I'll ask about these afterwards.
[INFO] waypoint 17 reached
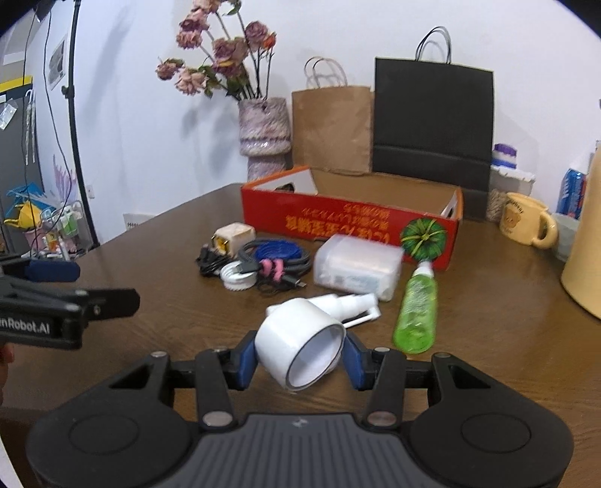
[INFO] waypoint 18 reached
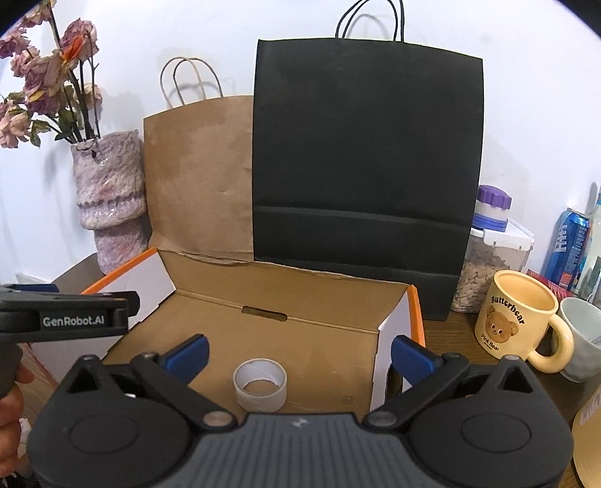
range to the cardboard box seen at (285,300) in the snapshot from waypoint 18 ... 32.5 cm.
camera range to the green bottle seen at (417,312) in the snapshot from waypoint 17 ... 21.6 cm.
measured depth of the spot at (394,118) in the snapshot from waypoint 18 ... 24.4 cm.
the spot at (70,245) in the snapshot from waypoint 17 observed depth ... 142.1 cm.
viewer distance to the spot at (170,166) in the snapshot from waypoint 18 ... 36.4 cm.
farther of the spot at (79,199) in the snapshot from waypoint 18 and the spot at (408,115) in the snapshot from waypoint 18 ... The spot at (79,199) in the snapshot from waypoint 18.
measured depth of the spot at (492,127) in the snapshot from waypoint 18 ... 30.6 cm.
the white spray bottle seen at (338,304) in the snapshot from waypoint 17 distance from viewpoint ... 23.7 cm.
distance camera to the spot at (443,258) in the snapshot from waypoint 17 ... 31.6 cm.
